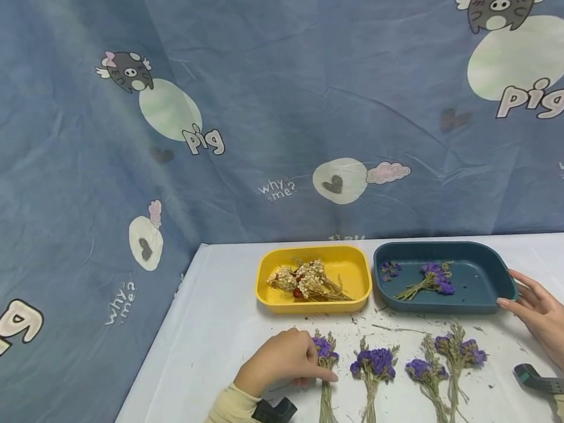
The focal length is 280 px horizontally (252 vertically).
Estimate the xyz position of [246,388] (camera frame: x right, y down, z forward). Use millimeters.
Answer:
(-50, 279, 405)

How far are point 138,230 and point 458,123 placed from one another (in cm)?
65.8

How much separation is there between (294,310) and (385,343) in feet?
0.609

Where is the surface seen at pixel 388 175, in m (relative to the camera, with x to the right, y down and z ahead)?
(0.236, -0.088, 0.622)

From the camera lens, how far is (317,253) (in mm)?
685

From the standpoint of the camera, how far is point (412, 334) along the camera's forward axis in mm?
536

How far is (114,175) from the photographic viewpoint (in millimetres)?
535

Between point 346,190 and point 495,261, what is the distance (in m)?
0.353

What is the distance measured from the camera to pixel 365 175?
2.035 ft

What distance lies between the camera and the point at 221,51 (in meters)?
0.472

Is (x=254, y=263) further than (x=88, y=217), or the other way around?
(x=254, y=263)

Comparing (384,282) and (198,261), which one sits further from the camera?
(198,261)

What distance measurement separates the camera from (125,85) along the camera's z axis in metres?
0.550

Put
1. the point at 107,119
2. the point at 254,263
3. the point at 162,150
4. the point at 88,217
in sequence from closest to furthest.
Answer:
the point at 88,217 < the point at 107,119 < the point at 162,150 < the point at 254,263

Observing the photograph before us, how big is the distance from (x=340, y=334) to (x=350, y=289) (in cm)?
10.4

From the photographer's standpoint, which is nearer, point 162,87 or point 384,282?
point 162,87

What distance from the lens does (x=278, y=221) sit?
741 millimetres

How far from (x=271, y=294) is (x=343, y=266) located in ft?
0.604

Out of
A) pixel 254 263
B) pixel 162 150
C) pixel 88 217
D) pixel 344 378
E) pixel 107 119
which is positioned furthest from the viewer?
pixel 254 263

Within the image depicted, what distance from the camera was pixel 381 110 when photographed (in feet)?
1.730

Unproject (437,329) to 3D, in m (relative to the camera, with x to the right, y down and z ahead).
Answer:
(0.291, 0.246, 0.526)

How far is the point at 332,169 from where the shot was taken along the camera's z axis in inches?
23.38

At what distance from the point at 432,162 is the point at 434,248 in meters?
0.212
